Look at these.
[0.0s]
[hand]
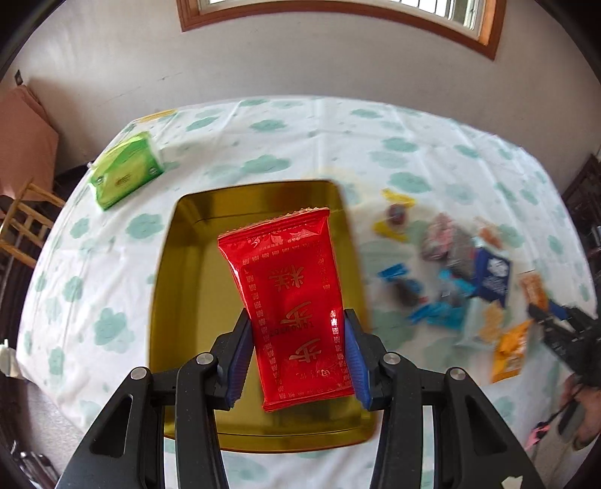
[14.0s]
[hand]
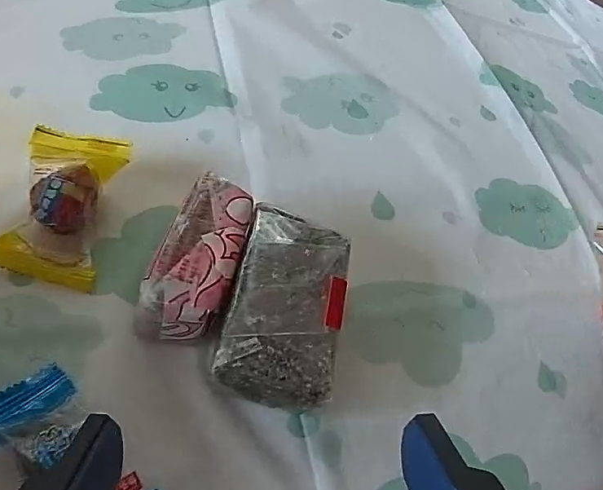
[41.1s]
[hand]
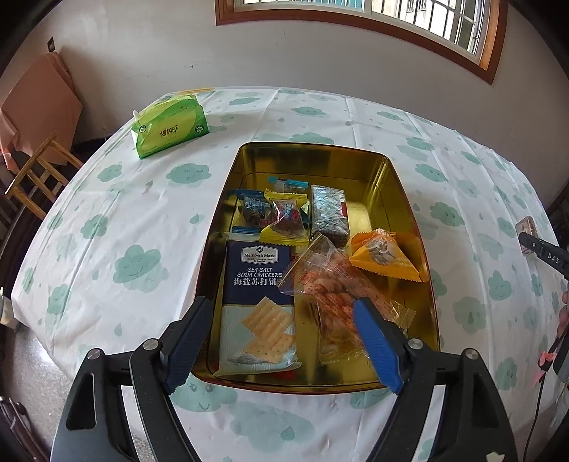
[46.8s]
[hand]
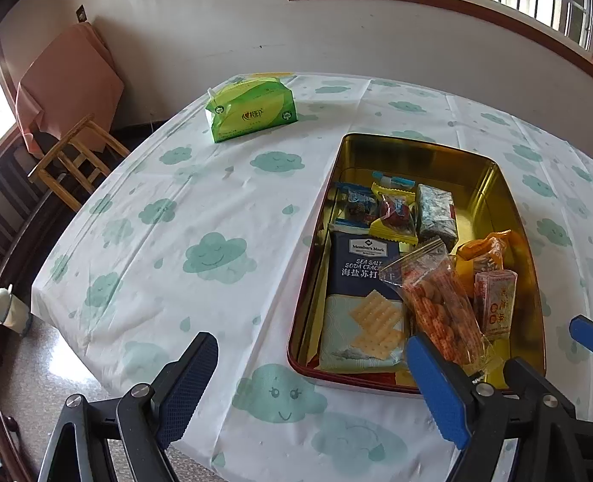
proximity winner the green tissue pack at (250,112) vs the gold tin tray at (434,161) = the gold tin tray
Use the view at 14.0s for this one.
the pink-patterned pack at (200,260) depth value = 14.9 cm
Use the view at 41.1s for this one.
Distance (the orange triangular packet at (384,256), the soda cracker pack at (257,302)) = 10.7 cm
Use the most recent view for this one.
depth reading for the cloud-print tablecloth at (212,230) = 26.9 cm
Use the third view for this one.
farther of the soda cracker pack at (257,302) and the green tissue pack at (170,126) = the green tissue pack
